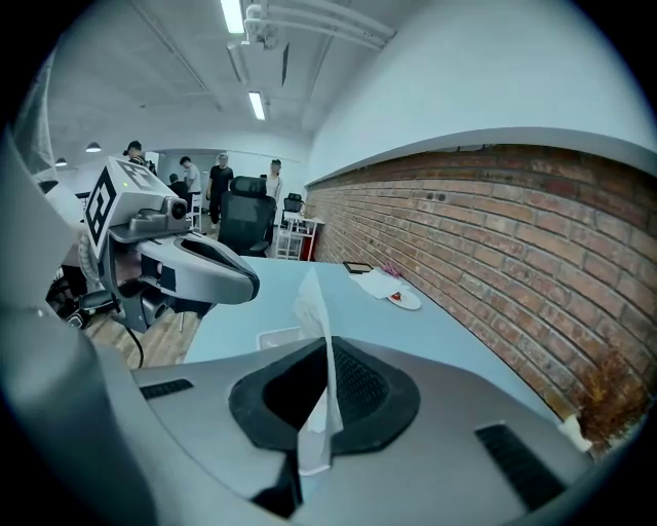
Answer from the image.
**Question:** What's the range from the camera to the point at column 322, row 120?
**Answer:** The depth is 3.0 meters.

**Question:** What's the range from the camera to the box seen at column 270, row 337?
**Answer:** The depth is 0.2 meters.

**Question:** What's the range from the camera to the point at column 330, row 168?
**Answer:** The depth is 1.9 meters.

**Question:** What's the range from the camera to the point at column 223, row 137?
**Answer:** The depth is 3.2 meters.

**Question:** What's the range from the camera to the point at column 378, row 195?
**Answer:** The depth is 1.1 meters.

